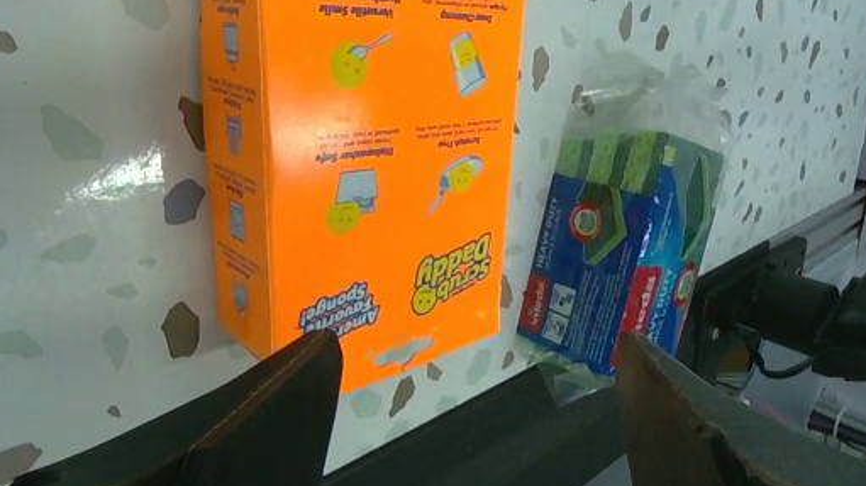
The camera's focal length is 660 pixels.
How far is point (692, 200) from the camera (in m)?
0.338
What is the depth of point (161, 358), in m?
0.224
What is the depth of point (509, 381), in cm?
36.8
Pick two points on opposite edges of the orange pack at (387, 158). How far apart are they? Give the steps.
Real size ≈ 10.7 cm
Edge pixels: (207, 144), (508, 168)
Apparent size = √((508 - 207)² + (168 - 144)²) = 302 px
